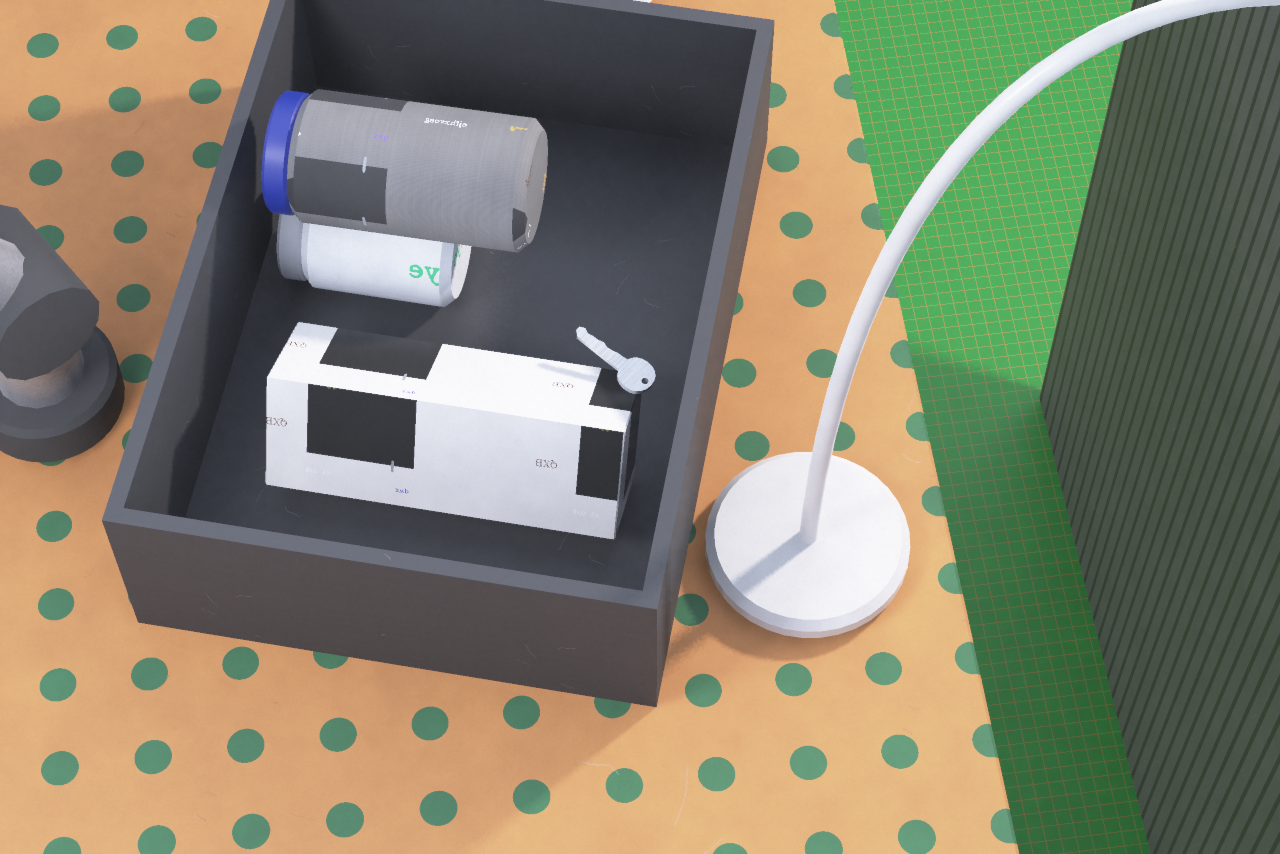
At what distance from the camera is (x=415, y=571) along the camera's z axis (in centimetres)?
142.9

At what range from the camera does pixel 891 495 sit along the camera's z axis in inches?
61.89

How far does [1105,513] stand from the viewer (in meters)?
2.49

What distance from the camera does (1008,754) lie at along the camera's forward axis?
8.263 ft

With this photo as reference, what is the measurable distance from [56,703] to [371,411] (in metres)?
0.24

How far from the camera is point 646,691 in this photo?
1.50m

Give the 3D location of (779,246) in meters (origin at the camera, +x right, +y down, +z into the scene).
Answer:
(0.086, -0.112, 1.680)

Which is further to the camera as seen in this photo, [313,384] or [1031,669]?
[1031,669]

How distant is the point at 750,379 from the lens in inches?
64.19

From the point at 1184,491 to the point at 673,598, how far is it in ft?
2.65

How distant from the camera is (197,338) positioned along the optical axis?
1.55 m

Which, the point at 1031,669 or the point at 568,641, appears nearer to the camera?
the point at 568,641

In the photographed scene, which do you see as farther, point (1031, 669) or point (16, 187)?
point (1031, 669)

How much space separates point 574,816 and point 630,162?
44.2cm

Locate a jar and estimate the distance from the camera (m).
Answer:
(405, 168), 1.528 m

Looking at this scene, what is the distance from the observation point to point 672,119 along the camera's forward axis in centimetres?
170.4

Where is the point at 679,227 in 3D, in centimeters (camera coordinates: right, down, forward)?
(2.4, -12.4, 168.4)

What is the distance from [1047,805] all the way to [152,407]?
1.25 meters

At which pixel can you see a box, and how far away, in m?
(451,430), 1.516 m
